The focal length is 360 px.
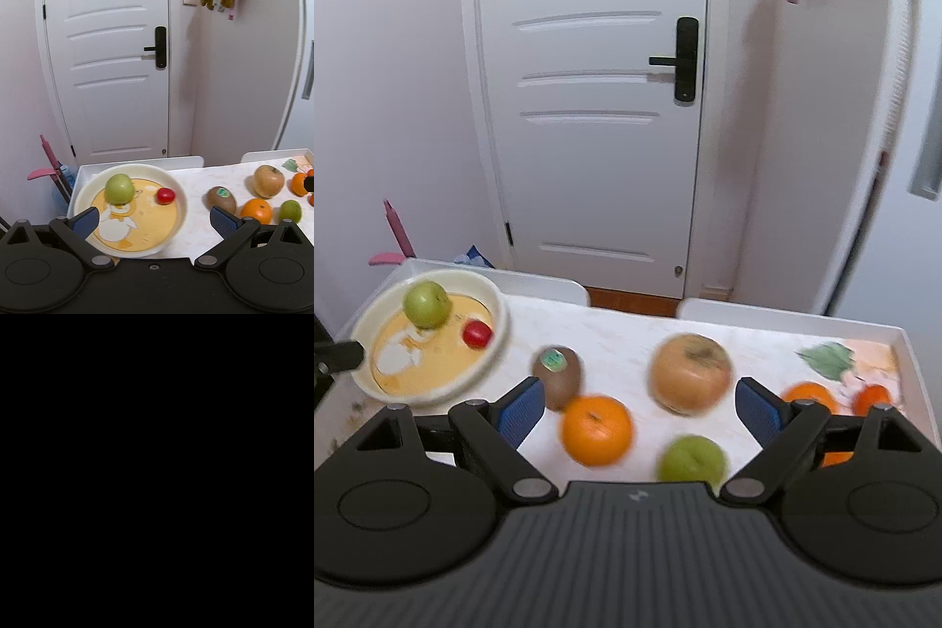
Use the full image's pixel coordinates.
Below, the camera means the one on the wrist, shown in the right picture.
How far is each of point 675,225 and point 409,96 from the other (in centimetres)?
102.8

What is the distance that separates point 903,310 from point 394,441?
22.08 inches

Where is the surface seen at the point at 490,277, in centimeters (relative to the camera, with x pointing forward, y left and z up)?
(42.2, 17.0, 4.3)

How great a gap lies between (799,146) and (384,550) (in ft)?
2.301

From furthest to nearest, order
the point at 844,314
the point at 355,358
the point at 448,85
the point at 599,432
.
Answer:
1. the point at 448,85
2. the point at 844,314
3. the point at 599,432
4. the point at 355,358

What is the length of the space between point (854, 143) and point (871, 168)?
1.59 inches

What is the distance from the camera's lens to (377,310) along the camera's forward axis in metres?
0.378

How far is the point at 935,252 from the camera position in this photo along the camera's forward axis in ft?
1.098

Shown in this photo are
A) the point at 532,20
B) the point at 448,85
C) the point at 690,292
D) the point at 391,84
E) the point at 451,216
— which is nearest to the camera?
the point at 391,84

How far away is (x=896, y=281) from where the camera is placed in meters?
0.380

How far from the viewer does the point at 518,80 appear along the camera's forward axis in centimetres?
101.4

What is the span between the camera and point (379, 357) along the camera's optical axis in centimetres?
35.2

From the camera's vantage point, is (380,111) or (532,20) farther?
(532,20)

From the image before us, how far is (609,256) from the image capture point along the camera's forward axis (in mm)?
1462

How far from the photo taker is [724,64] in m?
0.855

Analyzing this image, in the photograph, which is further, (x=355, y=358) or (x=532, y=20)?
(x=532, y=20)

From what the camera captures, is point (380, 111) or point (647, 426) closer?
point (647, 426)

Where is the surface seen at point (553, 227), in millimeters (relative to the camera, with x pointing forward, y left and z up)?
(1424, 300, 349)

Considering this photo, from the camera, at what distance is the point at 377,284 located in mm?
866

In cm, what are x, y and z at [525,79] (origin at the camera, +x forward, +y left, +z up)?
(101.2, 35.8, 79.4)

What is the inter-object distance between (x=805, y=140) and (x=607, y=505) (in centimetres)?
63.7

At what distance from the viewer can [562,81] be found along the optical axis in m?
0.999

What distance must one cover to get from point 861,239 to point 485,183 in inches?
53.36
